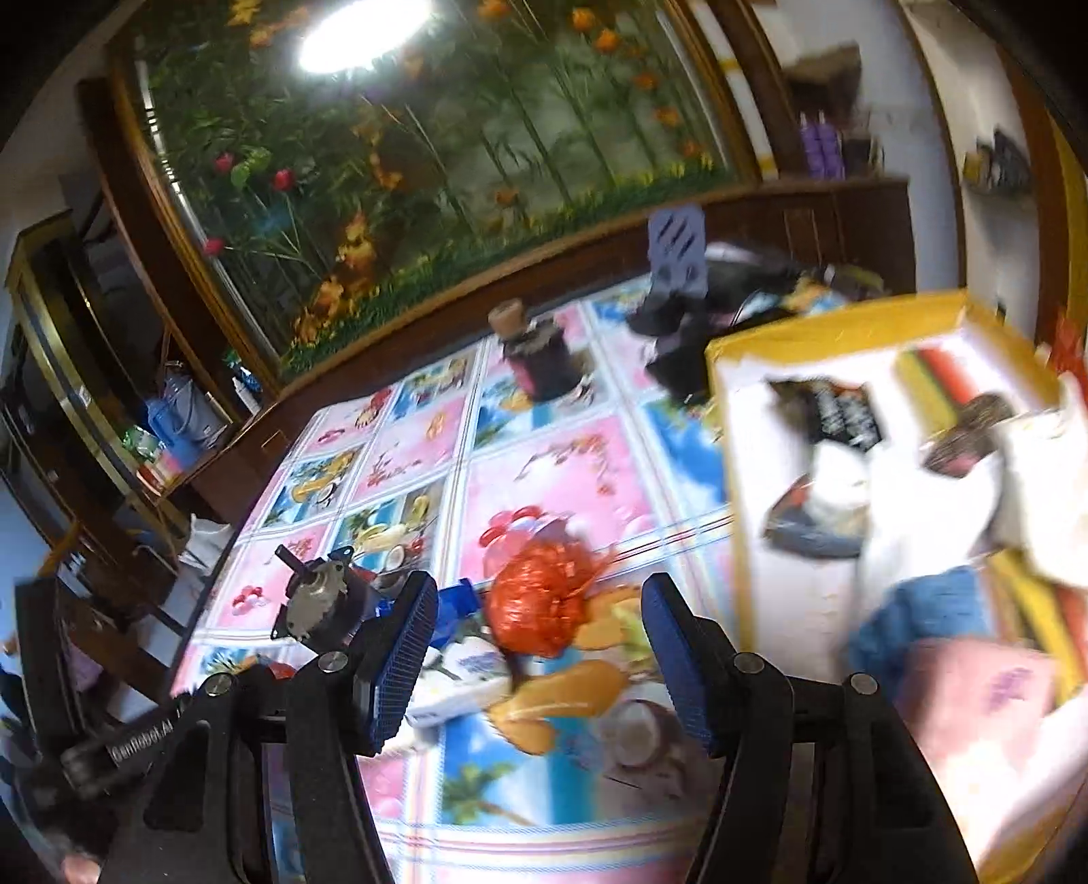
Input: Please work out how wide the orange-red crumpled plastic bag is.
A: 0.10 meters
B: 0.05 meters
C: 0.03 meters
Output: B
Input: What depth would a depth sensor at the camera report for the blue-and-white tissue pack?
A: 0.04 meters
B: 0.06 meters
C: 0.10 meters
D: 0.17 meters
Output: D
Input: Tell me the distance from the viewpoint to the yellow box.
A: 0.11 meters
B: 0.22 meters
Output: B
